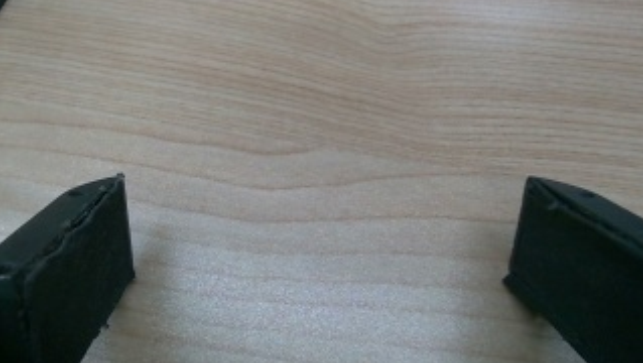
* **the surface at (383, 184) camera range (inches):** 4.3
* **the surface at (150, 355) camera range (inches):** 3.5
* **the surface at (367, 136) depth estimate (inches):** 4.6
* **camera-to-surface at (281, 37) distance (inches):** 5.1
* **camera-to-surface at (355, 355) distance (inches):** 3.6
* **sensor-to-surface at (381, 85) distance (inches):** 4.9
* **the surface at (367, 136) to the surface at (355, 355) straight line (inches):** 2.1
